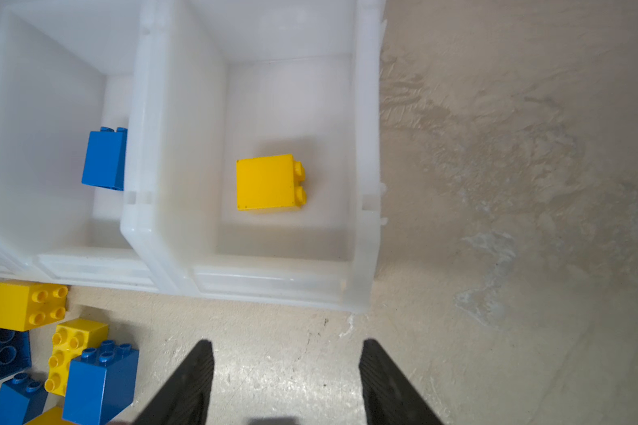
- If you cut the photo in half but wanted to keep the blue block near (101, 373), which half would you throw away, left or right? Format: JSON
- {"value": "right"}
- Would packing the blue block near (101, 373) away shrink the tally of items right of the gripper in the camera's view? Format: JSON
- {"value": "no"}
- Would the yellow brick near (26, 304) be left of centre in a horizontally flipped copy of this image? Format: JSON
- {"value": "no"}
